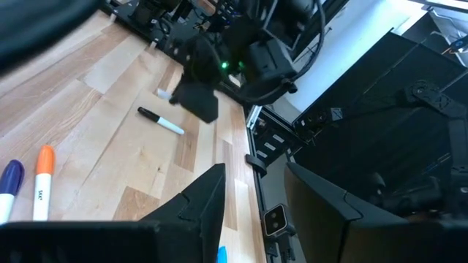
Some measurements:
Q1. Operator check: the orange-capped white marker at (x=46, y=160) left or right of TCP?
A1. left

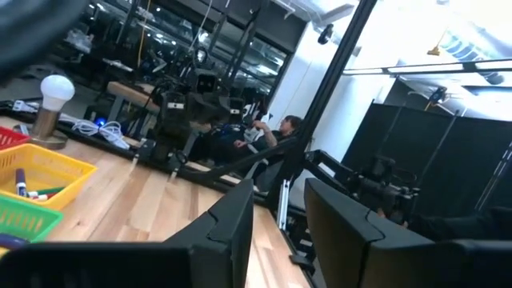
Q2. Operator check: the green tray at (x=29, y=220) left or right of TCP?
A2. left

